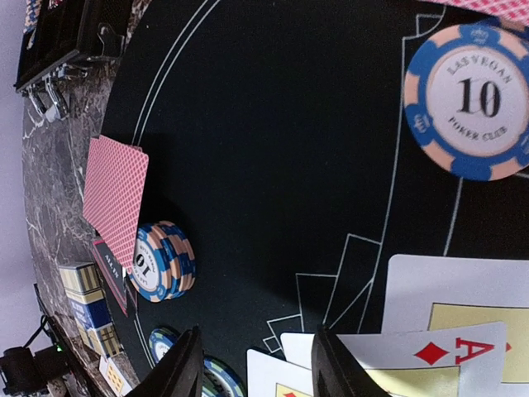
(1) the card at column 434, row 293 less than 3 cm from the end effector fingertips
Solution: no
